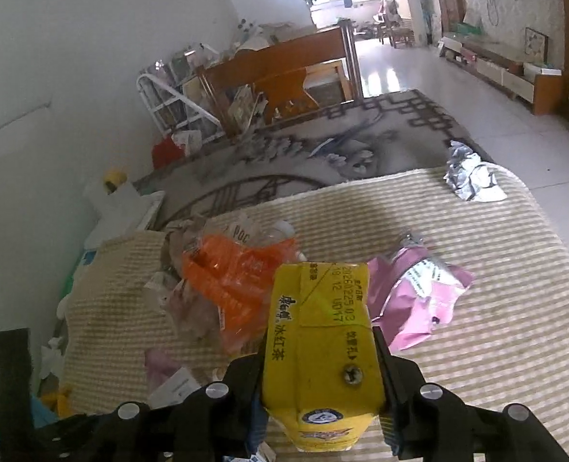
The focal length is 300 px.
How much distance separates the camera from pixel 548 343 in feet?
0.595

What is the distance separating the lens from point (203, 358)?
0.318 m

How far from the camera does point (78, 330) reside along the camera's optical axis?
16.44 inches

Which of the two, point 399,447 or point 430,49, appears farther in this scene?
point 430,49

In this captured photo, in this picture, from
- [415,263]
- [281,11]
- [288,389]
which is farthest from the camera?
[281,11]

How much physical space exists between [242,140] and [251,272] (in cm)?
54.3

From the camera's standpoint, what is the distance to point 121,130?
3.006ft

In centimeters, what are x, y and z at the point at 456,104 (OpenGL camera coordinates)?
(141.7, 113.6, -208.5)

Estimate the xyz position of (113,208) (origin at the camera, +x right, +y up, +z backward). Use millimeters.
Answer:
(-412, 64, -630)

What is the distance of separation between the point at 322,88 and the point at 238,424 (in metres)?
2.206

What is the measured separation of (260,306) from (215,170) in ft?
1.557

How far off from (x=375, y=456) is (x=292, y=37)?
360.3cm

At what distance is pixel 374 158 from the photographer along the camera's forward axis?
0.479 metres

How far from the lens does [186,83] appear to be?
3.502 ft

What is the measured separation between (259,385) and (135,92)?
126.8cm

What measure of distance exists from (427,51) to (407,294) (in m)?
4.804

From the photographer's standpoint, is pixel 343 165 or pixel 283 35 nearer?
pixel 343 165

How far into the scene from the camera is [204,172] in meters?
0.677

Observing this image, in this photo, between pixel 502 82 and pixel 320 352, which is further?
pixel 502 82

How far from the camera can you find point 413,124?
52.6 cm

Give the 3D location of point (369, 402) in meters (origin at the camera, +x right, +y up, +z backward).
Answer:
(0.023, -0.049, -0.073)

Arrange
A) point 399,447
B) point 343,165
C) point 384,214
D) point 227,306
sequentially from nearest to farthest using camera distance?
point 399,447, point 227,306, point 384,214, point 343,165

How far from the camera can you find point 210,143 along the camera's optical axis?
3.885ft
